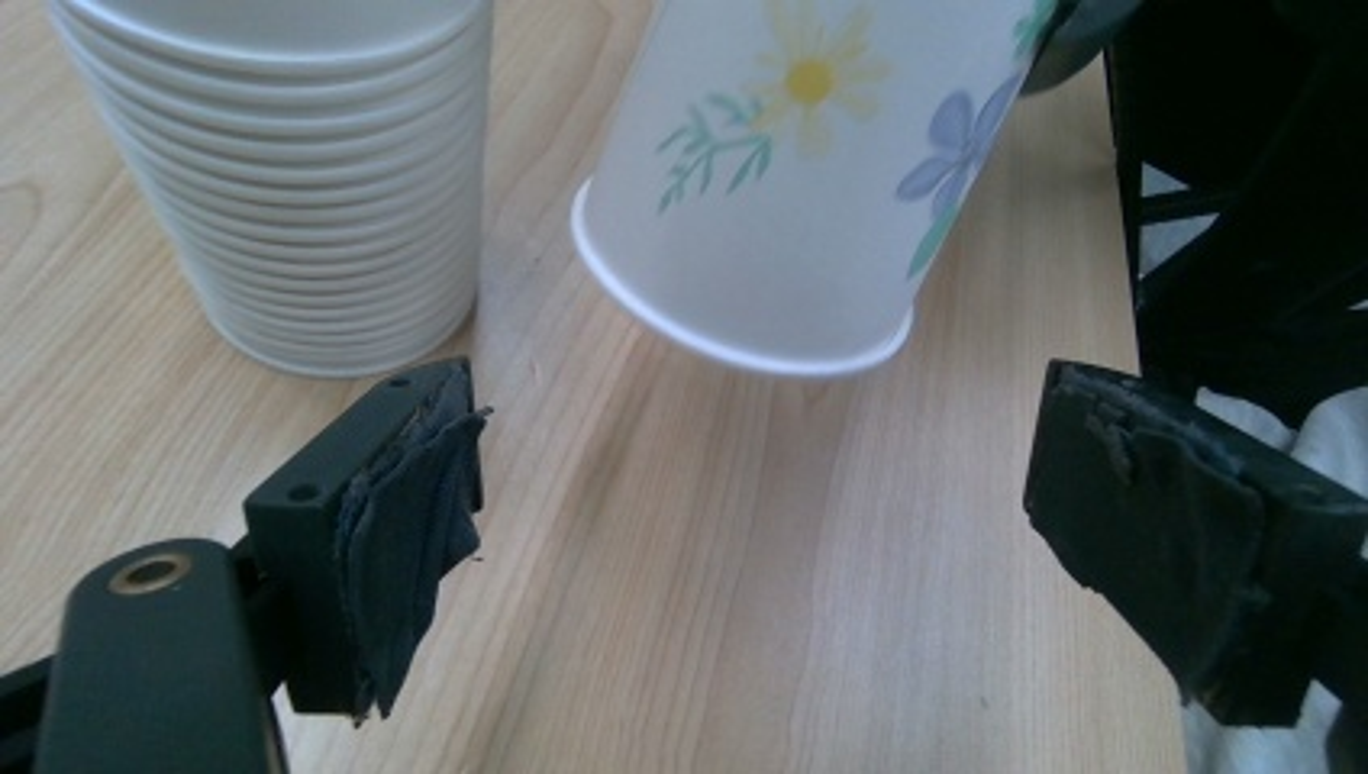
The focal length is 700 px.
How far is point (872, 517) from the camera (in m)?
0.20
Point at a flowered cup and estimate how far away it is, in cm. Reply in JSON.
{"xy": [814, 108], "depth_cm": 8.7}
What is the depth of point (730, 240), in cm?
9.9
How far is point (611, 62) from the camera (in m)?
0.27
